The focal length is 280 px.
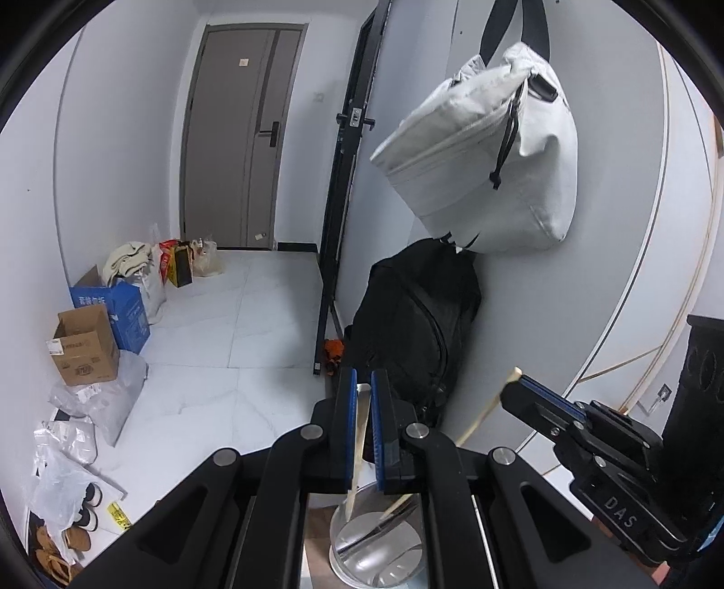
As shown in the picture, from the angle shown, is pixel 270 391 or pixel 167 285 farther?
pixel 167 285

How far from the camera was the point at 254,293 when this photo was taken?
164.4 centimetres

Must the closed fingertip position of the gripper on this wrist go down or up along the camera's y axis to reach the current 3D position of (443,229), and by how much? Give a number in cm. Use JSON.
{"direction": "up", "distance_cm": 12.9}

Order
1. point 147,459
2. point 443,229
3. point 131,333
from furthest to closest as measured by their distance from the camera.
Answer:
point 131,333
point 147,459
point 443,229

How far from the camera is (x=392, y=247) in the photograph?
2.719 feet

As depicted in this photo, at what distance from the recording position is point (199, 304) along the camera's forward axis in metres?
1.428

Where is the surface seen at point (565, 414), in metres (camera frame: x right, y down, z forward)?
(0.104, 0.053, 0.107)

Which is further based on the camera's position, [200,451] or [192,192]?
[192,192]

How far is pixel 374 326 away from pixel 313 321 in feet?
3.470

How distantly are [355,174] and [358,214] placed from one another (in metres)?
0.227

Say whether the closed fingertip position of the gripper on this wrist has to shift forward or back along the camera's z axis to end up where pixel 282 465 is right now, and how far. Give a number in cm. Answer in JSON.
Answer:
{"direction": "back", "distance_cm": 6.8}

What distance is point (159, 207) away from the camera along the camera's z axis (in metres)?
1.596

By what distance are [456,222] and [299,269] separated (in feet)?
6.091

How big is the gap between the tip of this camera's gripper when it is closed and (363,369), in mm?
399

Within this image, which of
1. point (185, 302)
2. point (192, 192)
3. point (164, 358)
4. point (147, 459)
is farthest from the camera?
point (192, 192)

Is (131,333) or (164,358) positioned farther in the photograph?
(164,358)

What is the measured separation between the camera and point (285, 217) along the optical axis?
2.198 metres

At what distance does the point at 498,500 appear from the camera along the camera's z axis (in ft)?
0.166

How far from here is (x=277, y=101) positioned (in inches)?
64.75

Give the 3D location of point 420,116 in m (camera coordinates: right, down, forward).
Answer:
(0.053, -0.173, 0.202)

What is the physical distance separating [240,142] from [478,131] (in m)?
2.221

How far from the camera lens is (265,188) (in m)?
2.023

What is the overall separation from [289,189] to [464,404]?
2.118m

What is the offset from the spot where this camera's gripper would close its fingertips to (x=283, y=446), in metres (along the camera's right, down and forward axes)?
(-0.022, 0.004, -0.060)

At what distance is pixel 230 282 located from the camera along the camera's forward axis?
66.81 inches

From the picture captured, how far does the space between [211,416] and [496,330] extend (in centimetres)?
95.9

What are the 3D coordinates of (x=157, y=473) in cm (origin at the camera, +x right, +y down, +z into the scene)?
(-65.3, 52.6, 60.0)
